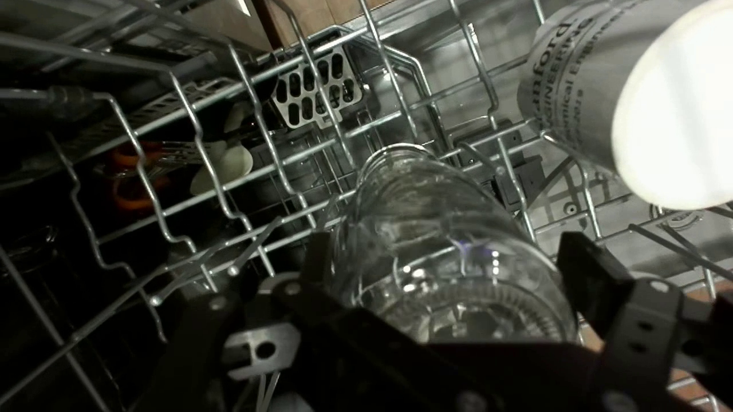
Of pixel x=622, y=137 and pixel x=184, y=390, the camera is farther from pixel x=622, y=137.
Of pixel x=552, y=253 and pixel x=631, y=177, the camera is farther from pixel x=552, y=253.
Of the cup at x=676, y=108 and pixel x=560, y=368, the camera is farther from the cup at x=676, y=108.
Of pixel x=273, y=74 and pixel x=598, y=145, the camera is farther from pixel x=273, y=74.
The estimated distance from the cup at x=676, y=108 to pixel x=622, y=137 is 19 millimeters.
